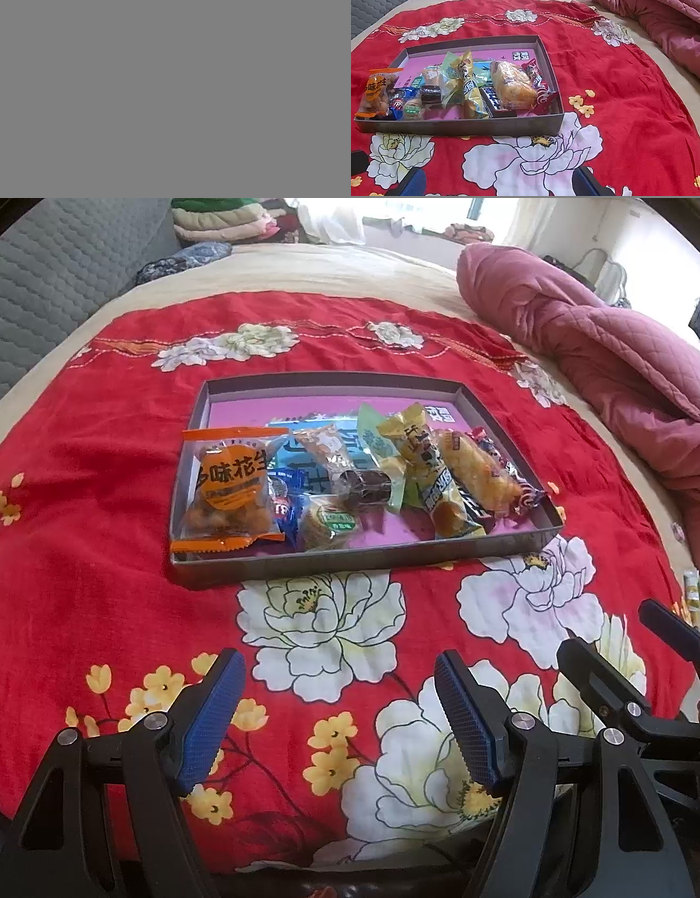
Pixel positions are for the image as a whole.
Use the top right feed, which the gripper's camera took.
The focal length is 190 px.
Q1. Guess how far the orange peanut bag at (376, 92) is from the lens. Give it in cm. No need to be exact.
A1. 23 centimeters.

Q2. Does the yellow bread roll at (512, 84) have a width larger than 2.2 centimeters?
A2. yes

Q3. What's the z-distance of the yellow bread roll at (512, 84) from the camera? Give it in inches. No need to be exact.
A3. Estimated at 9 inches.

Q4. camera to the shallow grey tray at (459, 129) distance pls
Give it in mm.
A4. Close to 226 millimeters.

